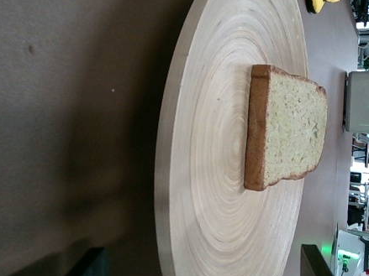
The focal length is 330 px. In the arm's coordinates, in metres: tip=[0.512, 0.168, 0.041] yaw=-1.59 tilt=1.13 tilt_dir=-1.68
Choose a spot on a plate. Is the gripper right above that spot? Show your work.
Plate: at (207, 201)
Spot straight below the gripper: (179, 245)
Gap right in the picture ~ 0.065 m
Gap up in the picture ~ -0.003 m
Picture right, in the arm's axes = (cos(yaw), sin(yaw)) = (cos(-1.59), sin(-1.59)) = (-0.019, -1.000)
Picture up, in the arm's axes = (-sin(yaw), cos(yaw)) = (1.000, -0.019)
Move = gap right * picture right + gap up * picture up = 0.065 * (-0.019, -1.000) + (-0.003) * (1.000, -0.019) = (-0.004, -0.065) m
New position = tip + move = (0.512, 0.168) + (-0.004, -0.065) = (0.508, 0.103) m
Distance to move = sqrt((-0.004)**2 + (-0.065)**2) = 0.065 m
Lined up (within 0.02 m)? 0.065 >= 0.02, so no
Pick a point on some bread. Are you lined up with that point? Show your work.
Bread: at (287, 130)
Spot straight below the gripper: (179, 245)
Gap right in the picture ~ 0.187 m
Gap up in the picture ~ 0.032 m
Picture right, in the arm's axes = (cos(yaw), sin(yaw)) = (cos(-1.59), sin(-1.59)) = (-0.019, -1.000)
Picture up, in the arm's axes = (-sin(yaw), cos(yaw)) = (1.000, -0.019)
Move = gap right * picture right + gap up * picture up = 0.187 * (-0.019, -1.000) + 0.032 * (1.000, -0.019) = (0.028, -0.188) m
New position = tip + move = (0.512, 0.168) + (0.028, -0.188) = (0.540, -0.020) m
Distance to move = sqrt(0.028**2 + (-0.188)**2) = 0.190 m
Lined up (within 0.02 m)? 0.190 >= 0.02, so no
